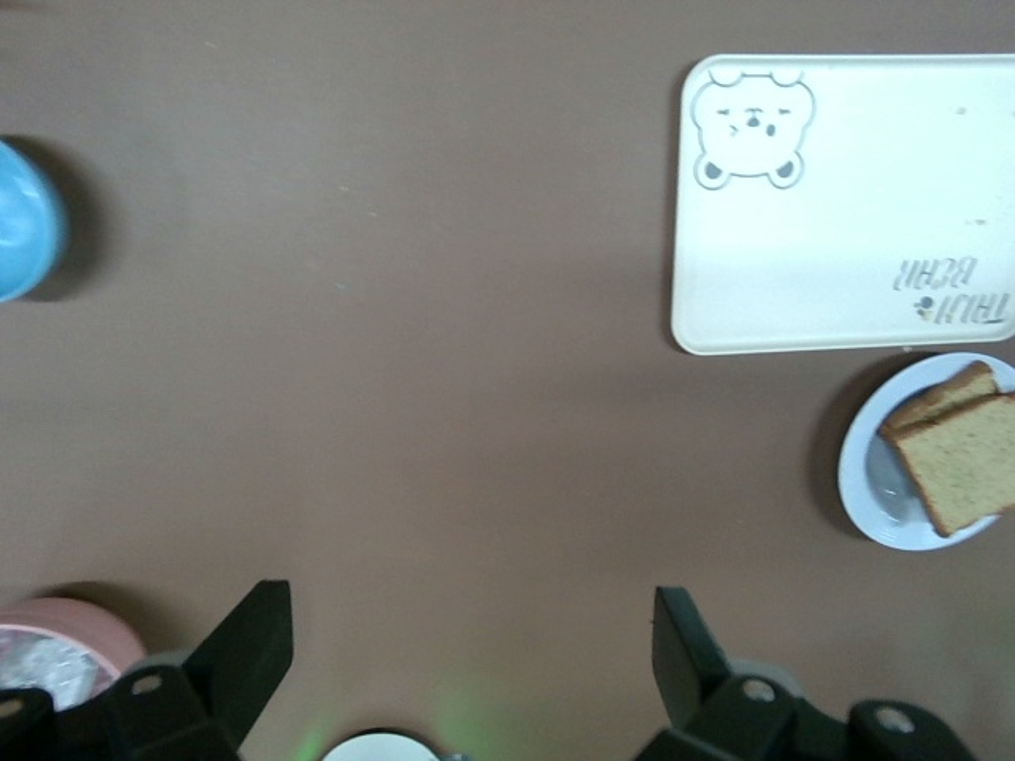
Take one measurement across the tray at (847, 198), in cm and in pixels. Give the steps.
True span ≈ 26.9 cm
Edge pixels: (842, 57), (842, 347)
Apparent span = 347 − 57 = 290 px
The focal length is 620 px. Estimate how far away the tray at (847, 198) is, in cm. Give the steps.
Depth = focal length × true span ÷ apparent span = 620 × 26.9 ÷ 290 = 57.5 cm
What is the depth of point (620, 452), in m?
0.63
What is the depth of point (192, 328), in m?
0.55
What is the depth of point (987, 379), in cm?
59.4
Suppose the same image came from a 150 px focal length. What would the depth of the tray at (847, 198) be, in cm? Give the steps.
Depth = focal length × true span ÷ apparent span = 150 × 26.9 ÷ 290 = 13.9 cm
